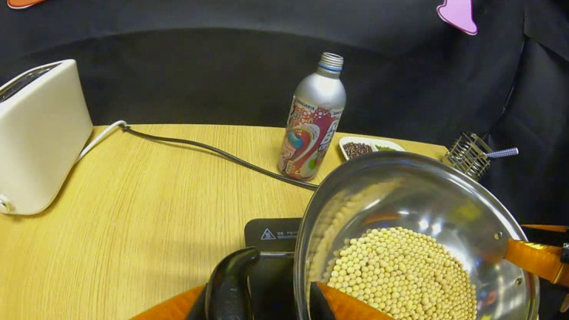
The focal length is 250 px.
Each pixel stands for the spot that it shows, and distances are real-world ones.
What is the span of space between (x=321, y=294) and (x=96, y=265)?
9.01 inches

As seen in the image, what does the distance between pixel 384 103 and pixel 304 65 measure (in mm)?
231

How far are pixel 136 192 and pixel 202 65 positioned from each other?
319mm

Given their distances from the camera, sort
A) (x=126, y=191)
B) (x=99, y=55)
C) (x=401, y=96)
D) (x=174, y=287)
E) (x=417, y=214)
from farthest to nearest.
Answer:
1. (x=401, y=96)
2. (x=99, y=55)
3. (x=126, y=191)
4. (x=417, y=214)
5. (x=174, y=287)

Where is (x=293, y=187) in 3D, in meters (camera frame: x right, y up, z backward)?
(0.012, -0.042, -0.329)

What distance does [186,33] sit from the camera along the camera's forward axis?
0.390m

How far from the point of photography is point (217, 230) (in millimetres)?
250

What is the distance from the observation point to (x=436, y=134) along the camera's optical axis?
2.078ft

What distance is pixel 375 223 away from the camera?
8.42 inches

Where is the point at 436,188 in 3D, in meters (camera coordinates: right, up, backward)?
(0.153, -0.028, -0.213)

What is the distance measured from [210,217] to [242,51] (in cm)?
37.7

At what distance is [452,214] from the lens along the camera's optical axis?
21.5 centimetres

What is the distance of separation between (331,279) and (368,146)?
0.319m

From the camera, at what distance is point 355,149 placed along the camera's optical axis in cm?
41.2

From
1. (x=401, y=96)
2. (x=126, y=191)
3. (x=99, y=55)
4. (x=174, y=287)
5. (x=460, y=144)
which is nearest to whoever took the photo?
(x=174, y=287)

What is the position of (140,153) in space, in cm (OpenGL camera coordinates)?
(-21.9, 1.8, -33.3)

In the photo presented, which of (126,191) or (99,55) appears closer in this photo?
(126,191)

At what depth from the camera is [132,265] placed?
0.628 feet

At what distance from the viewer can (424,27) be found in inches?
18.13

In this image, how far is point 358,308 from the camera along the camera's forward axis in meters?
0.094

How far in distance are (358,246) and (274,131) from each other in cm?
30.0

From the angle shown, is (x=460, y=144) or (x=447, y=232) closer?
(x=447, y=232)

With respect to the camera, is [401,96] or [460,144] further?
[401,96]
